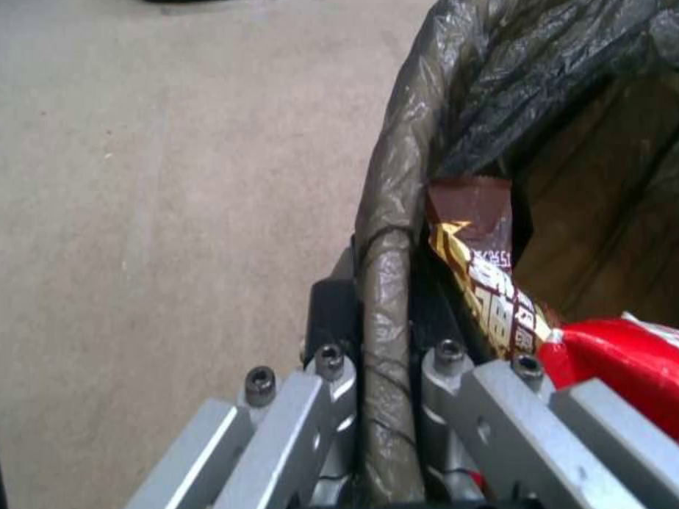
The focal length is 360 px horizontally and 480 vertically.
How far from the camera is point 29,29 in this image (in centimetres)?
111.9

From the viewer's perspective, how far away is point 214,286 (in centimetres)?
61.6

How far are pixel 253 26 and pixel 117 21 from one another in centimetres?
44.5

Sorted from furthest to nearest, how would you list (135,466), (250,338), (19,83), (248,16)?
(248,16) → (19,83) → (250,338) → (135,466)

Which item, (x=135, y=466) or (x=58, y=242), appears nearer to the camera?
(x=135, y=466)

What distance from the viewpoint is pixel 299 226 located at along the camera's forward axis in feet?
2.28

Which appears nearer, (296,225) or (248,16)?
(296,225)

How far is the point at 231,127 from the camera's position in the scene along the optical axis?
86.6 cm

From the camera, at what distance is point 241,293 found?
608 millimetres

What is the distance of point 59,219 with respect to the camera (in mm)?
693

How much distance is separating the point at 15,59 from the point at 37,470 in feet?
3.23

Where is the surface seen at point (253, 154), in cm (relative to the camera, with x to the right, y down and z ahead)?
(-19.5, -16.9, 81.3)

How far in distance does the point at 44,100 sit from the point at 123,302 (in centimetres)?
61.6

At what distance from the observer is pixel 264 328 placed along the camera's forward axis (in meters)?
0.57

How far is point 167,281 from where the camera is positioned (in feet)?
2.04

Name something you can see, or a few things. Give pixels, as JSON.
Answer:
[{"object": "brown snack wrapper", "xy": [493, 285]}]

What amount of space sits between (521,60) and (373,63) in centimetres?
95.1

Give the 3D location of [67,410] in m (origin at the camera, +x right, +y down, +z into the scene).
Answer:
(-0.386, 0.167, 0.503)
